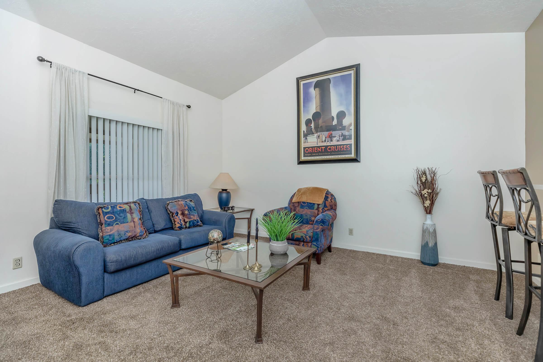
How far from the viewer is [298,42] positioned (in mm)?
3904

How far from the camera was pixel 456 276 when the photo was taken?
2.80 metres

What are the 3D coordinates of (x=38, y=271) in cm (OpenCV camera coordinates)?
(-239, 93, 261)

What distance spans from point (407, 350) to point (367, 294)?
79 centimetres

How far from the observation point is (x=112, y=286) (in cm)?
231

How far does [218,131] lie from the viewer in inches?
198

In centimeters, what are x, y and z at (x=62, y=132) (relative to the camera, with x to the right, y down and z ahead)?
(-227, -52, 275)

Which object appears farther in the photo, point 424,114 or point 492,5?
point 424,114

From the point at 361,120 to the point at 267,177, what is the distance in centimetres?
185

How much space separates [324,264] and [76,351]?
249 cm

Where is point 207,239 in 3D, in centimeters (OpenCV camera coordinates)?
(-82, 75, 325)

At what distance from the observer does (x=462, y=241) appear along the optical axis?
318cm

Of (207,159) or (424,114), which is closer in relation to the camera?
(424,114)

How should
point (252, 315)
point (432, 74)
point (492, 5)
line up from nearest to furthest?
1. point (252, 315)
2. point (492, 5)
3. point (432, 74)

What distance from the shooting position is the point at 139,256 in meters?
2.47

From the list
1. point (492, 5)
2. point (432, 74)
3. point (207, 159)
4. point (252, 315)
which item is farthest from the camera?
point (207, 159)

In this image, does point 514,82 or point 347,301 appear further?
point 514,82

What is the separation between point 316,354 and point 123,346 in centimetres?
122

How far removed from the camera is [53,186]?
106 inches

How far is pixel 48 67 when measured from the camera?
107 inches

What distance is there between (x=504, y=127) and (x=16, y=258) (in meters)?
5.44

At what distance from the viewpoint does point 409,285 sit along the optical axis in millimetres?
2561

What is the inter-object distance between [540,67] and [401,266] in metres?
2.56
